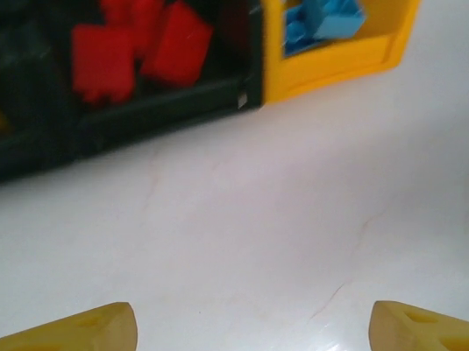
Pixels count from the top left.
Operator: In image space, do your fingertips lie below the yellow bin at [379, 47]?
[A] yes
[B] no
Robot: A
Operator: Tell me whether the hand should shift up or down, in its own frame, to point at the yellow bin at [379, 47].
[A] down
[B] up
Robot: B
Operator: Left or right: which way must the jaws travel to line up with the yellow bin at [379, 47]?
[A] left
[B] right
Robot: B
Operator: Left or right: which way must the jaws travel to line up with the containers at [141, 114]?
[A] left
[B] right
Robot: A
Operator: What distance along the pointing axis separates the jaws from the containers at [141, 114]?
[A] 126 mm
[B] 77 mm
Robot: A
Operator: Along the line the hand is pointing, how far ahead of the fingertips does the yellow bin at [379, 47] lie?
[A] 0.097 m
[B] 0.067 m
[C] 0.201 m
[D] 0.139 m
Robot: C
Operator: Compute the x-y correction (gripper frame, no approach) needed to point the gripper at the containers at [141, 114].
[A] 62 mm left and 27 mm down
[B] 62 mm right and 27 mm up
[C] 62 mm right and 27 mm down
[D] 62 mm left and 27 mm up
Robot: D
